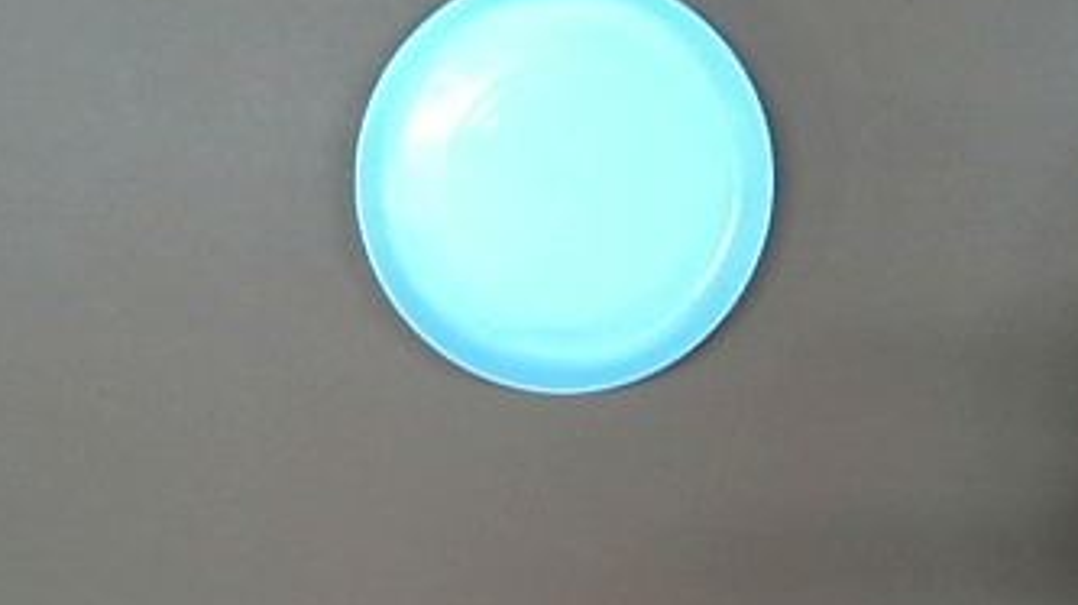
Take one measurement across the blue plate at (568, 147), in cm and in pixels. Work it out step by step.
Actual size ≈ 18.4 cm
Edge pixels: (357, 181), (772, 181)
Apparent size = 772 − 357 = 415 px
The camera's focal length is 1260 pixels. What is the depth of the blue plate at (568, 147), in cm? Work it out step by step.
Depth = focal length × actual size / apparent size = 1260 × 18.4 / 415 = 55.9 cm
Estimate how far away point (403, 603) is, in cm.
61.4
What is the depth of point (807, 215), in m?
0.568
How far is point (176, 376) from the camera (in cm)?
59.7
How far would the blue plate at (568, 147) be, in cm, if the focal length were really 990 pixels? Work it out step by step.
Depth = focal length × actual size / apparent size = 990 × 18.4 / 415 = 43.9 cm
